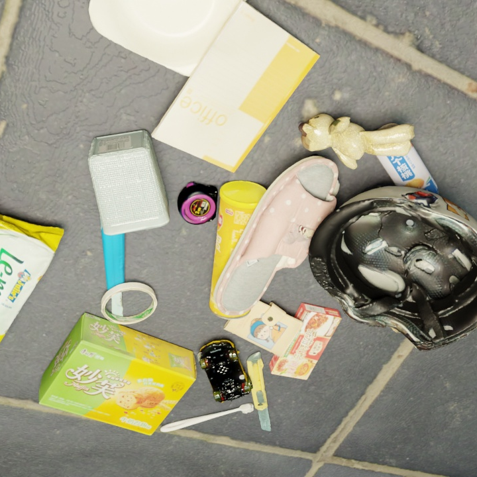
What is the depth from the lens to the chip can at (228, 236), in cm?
92.5
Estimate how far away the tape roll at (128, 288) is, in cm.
96.3
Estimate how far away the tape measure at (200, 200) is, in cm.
88.5
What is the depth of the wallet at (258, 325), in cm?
103.6
